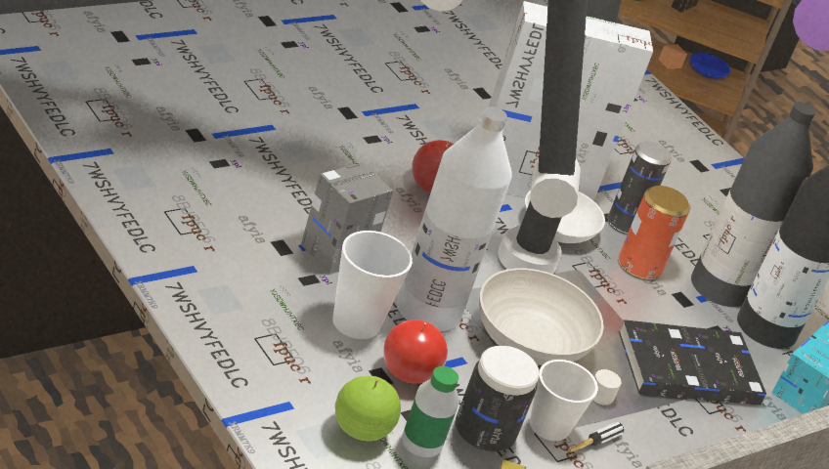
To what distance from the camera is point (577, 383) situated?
1979mm

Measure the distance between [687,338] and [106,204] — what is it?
2.579ft

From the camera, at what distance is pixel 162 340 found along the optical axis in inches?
77.03

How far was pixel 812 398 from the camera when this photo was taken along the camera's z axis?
2.115 meters

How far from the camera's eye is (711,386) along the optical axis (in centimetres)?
209.5

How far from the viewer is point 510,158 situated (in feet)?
7.627

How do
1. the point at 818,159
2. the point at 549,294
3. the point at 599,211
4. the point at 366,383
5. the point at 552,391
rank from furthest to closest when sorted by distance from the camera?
the point at 818,159 > the point at 599,211 > the point at 549,294 > the point at 552,391 > the point at 366,383

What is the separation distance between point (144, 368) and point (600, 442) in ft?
3.919

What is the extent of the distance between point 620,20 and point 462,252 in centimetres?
258.4

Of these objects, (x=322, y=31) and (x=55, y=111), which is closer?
(x=55, y=111)

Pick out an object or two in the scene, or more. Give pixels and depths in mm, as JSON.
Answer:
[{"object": "bottle", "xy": [458, 225], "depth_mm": 1976}, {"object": "box", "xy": [344, 211], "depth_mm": 2057}]

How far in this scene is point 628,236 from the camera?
2272 mm

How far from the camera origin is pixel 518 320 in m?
2.130

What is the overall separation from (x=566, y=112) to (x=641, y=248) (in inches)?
10.96

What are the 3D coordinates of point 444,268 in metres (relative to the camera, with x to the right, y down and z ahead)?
(0.037, 0.042, 2.016)

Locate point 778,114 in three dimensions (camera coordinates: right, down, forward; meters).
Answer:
(0.955, -0.314, 4.265)

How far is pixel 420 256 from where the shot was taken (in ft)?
6.656

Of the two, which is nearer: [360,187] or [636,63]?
[360,187]
